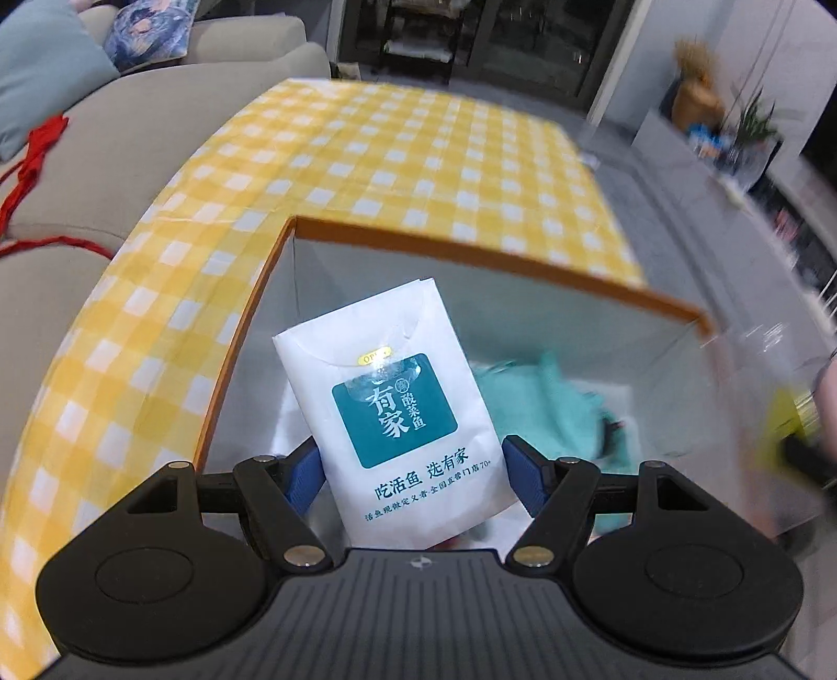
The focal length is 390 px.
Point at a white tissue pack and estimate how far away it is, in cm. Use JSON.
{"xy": [379, 374], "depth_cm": 13.2}
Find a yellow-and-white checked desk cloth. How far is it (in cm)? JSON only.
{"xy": [385, 157], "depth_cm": 46.9}
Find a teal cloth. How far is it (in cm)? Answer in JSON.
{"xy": [530, 400], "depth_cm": 25.8}
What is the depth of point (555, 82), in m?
2.04
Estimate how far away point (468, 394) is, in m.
0.14
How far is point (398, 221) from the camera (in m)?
0.39
